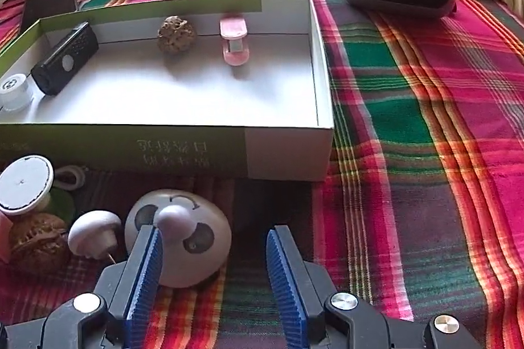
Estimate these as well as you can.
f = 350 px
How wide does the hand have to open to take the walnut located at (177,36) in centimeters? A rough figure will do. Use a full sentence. Measured across, the walnut located at (177,36) comes to 3cm.
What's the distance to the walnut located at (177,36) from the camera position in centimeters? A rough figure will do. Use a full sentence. The z-distance from the camera to the walnut located at (177,36) is 24cm.
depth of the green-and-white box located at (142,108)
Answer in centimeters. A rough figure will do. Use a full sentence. Relative to the camera, the green-and-white box located at (142,108) sits at a depth of 22cm.
